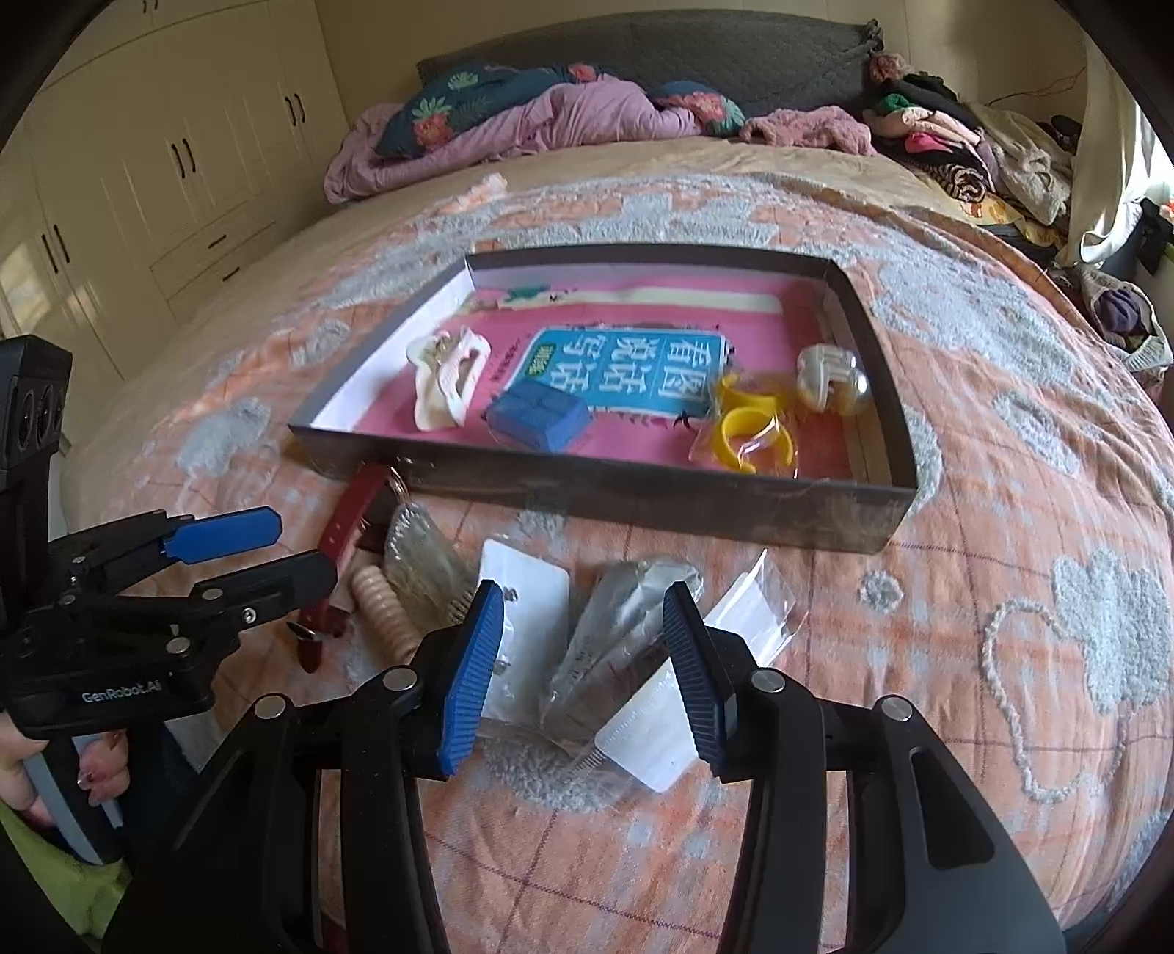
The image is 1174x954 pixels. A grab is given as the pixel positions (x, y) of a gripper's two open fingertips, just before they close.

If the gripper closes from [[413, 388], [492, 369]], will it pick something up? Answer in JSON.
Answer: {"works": true}

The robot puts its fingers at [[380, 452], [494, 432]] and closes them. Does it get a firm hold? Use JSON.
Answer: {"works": false, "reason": "misses"}

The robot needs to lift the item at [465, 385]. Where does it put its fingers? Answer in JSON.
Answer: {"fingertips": [[408, 387], [496, 373]]}

